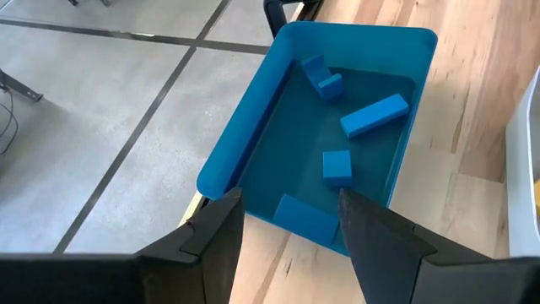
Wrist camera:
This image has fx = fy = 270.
Would the blue block at [391, 108] make it through a 1.2 centimetres-wide passage? No.
how big is the blue block at [391, 108] lengthwise
Use cm. Don't use digits. Eight centimetres.
